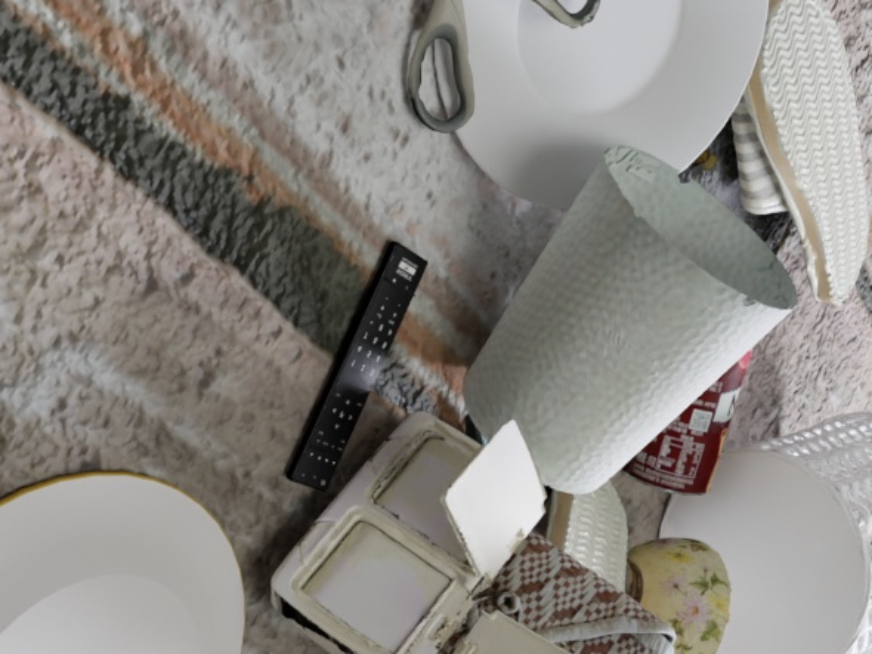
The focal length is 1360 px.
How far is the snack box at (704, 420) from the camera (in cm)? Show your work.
Endpoints: (625, 472), (752, 352)
True span ≈ 12.4 cm
Apparent span = √((752 - 625)² + (472 - 352)²) = 175 px
Distance from the camera = focal length · true span / apparent span = 1360 · 12.4 / 175 = 96.4 cm
